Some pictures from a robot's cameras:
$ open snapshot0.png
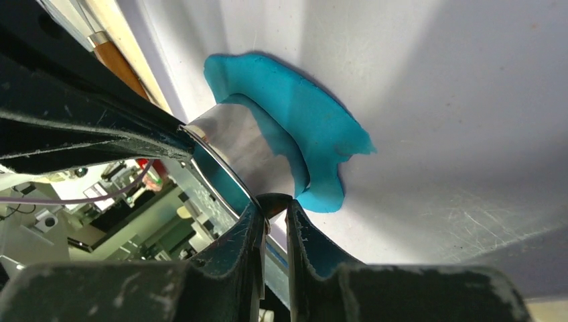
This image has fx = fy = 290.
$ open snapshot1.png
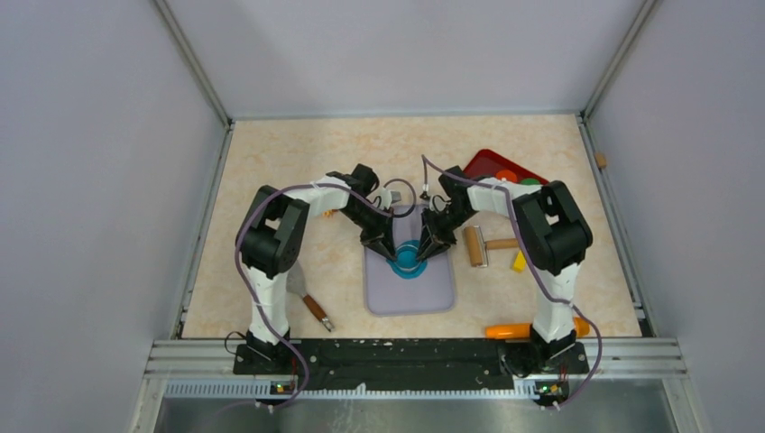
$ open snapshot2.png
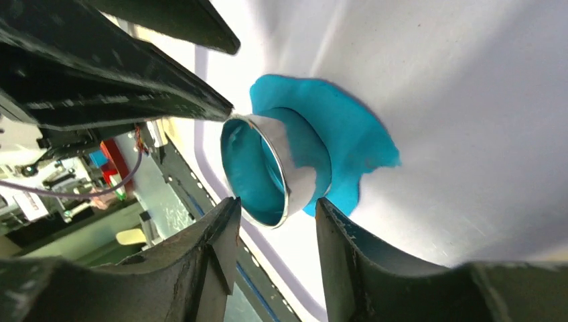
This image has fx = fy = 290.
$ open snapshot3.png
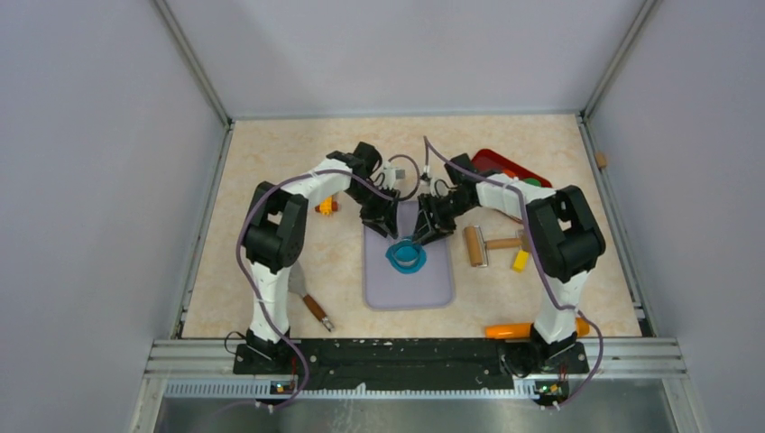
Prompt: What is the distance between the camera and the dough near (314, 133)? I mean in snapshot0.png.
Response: 11.6 cm.

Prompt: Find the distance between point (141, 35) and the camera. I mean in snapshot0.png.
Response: 18.5 cm.

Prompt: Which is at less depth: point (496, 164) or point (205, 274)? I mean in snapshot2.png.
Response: Point (205, 274).

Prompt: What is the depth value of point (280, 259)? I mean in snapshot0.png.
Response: 38.1 cm.

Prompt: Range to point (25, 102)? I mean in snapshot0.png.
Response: 9.4 cm.

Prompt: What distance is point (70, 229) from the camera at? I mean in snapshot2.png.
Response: 363.1 cm.

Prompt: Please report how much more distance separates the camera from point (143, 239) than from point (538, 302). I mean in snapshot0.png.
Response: 413.1 cm.

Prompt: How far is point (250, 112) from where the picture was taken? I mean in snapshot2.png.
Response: 21.7 cm.

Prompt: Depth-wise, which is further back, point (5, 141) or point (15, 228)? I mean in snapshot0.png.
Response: Point (15, 228).

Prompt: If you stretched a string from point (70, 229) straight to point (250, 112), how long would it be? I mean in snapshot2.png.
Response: 443.2 cm.

